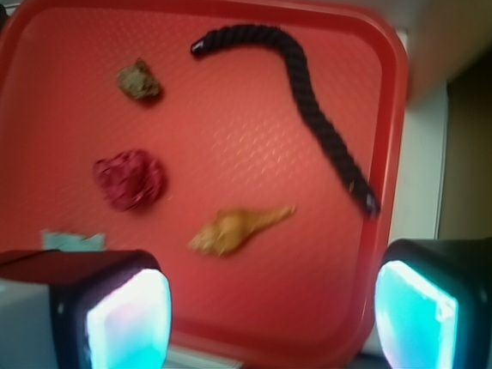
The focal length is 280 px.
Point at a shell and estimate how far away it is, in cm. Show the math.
Location: (236, 229)
Edges: (230, 208), (248, 237)
Apparent size = √((248 - 230)² + (237 - 208)²) = 34 px
True size ≈ 2.7 cm
Distance = focal length · true size / apparent size = 280 · 2.7 / 34 = 22.2 cm
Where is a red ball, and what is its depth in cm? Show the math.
Location: (129, 178)
Edges: (101, 191), (164, 168)
Apparent size = √((164 - 101)² + (191 - 168)²) = 67 px
True size ≈ 5.0 cm
Distance = focal length · true size / apparent size = 280 · 5.0 / 67 = 20.9 cm
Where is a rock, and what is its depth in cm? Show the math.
Location: (137, 81)
Edges: (126, 66), (148, 99)
Apparent size = √((148 - 126)² + (99 - 66)²) = 40 px
True size ≈ 3.1 cm
Distance = focal length · true size / apparent size = 280 · 3.1 / 40 = 21.7 cm
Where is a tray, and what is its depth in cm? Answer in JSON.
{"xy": [257, 301], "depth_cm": 22.7}
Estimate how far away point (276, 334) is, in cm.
22.3
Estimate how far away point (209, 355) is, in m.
0.22
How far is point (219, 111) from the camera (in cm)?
24.8
